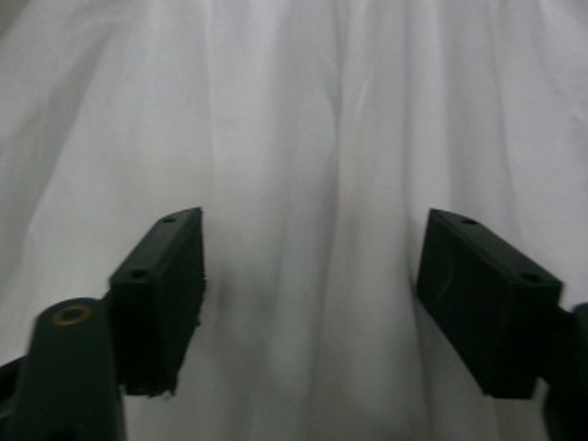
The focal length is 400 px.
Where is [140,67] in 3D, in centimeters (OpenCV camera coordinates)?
(-6.4, -6.4, 16.2)

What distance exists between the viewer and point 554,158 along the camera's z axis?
16.5 cm

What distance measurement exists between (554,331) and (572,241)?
7.6 cm

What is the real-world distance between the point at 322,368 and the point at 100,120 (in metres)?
0.124

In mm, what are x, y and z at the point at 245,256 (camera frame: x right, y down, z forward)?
(-15, 11, 125)

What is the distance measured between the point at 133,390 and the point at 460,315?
0.070 meters

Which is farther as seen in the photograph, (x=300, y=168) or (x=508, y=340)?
(x=300, y=168)

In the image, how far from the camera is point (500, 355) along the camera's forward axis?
0.075 meters

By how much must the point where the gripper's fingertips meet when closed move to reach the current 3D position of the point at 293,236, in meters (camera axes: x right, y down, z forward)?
(-0.003, -0.002, 0.011)

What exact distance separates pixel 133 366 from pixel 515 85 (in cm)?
18.6

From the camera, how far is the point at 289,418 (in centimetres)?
9.4

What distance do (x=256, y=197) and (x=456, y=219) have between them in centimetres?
6.3

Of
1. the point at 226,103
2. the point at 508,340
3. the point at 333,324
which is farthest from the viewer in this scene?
the point at 226,103

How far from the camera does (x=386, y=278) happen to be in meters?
0.115

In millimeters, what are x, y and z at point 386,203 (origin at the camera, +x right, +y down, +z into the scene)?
(29, -5, 128)

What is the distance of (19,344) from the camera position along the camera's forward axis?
0.381 feet

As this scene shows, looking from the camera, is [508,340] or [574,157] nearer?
[508,340]

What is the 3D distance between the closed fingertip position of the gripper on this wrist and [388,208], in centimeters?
3.2

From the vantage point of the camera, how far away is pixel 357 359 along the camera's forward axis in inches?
4.02

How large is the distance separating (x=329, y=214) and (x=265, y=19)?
9.8 centimetres

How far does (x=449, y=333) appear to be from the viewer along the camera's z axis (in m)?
0.093

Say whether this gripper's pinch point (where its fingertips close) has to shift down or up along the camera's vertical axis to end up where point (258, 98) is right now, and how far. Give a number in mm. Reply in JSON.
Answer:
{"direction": "up", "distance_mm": 53}

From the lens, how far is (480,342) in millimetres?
81

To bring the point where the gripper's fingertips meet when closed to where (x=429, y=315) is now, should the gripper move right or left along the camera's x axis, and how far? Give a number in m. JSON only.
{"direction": "right", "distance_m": 0.034}

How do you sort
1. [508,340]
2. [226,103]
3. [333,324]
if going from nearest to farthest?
[508,340]
[333,324]
[226,103]

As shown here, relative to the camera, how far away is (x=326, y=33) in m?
0.165
